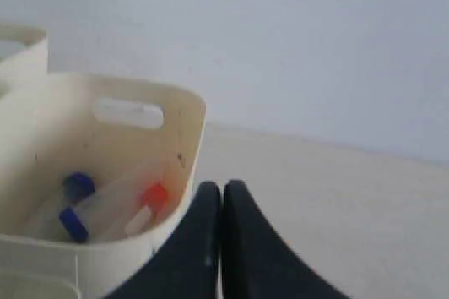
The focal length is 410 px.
**Question:** open gripper how much for the orange cap at pixel (154, 197) in m? Leave out the unit.
**Answer:** 0.025

**Question:** What depth would a depth sensor at the camera report for the orange cap at pixel (154, 197) in m? Leave out the unit.
**Answer:** 0.483

